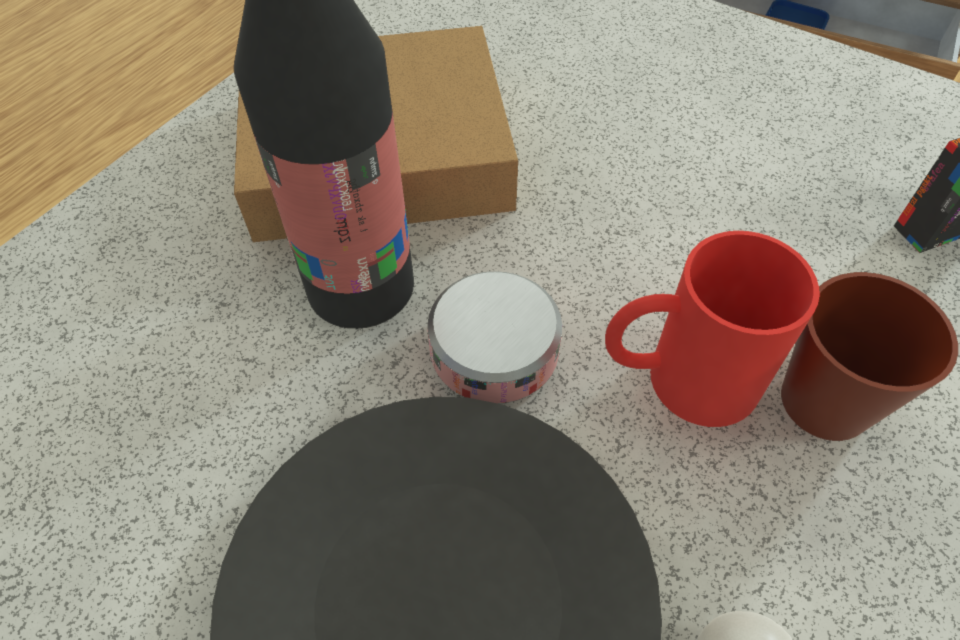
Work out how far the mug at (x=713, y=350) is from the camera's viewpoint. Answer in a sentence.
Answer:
Measured from the camera, the mug at (x=713, y=350) is 40.3 cm away.
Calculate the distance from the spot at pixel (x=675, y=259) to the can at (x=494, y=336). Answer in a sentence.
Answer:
Between the spot at pixel (x=675, y=259) and the can at (x=494, y=336), the distance is 16.3 cm.
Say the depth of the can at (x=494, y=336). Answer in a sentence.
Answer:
The camera sees the can at (x=494, y=336) at a depth of 46.2 cm.
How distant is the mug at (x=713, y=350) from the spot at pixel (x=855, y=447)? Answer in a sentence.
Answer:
A straight line from the spot at pixel (x=855, y=447) to the mug at (x=713, y=350) would be 13.1 cm long.
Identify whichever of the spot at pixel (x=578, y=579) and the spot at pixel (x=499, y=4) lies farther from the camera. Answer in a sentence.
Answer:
Of the two, the spot at pixel (x=578, y=579) and the spot at pixel (x=499, y=4), the farther is the spot at pixel (x=499, y=4).
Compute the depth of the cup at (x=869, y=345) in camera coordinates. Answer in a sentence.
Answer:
Along the camera's viewing axis, the cup at (x=869, y=345) is 45.9 cm out.
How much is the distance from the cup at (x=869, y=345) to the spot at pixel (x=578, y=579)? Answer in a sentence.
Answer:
The distance separating the cup at (x=869, y=345) and the spot at pixel (x=578, y=579) is roughly 23.0 cm.
